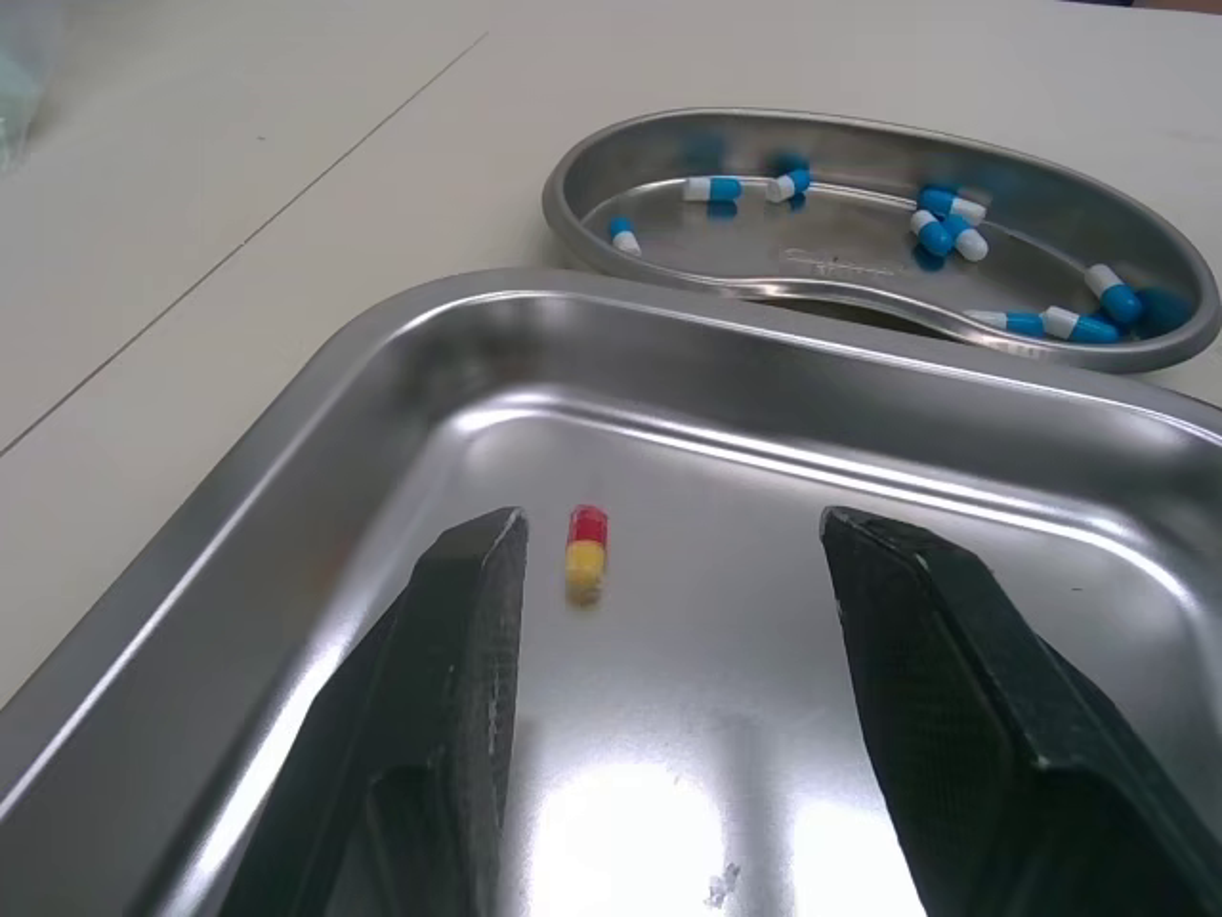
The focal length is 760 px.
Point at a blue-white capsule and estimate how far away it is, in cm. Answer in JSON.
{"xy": [940, 201], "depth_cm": 24.8}
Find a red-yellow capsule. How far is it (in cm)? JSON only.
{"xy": [587, 524], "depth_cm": 15.4}
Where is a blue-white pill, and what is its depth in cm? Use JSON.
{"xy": [1117, 297], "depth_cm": 21.4}
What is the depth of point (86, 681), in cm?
10.4
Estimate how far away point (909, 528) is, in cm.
9.3
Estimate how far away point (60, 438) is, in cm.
17.3
